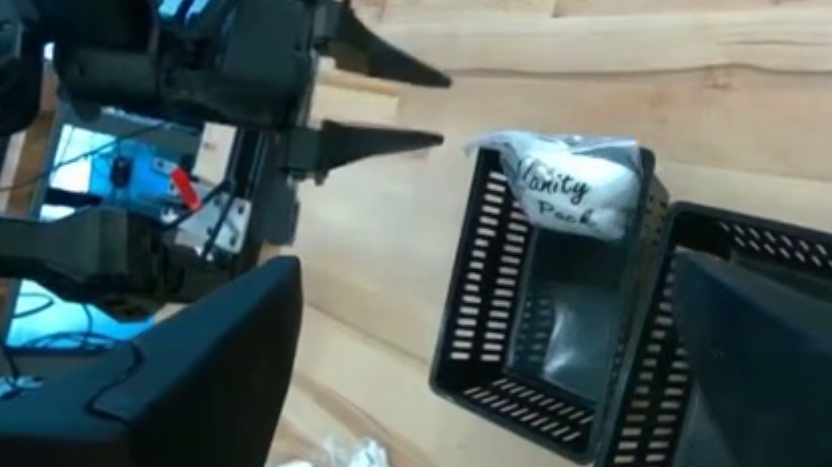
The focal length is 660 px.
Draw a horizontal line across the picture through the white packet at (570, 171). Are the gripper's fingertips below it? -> yes
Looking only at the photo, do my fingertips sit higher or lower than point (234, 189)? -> lower
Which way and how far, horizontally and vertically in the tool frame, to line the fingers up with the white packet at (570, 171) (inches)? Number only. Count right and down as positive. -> (2.1, 2.1)
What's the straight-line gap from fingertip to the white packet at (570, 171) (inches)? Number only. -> 8.7
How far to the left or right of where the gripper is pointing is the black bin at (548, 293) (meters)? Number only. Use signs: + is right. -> 0.055
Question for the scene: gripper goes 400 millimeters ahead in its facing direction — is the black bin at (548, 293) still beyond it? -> no
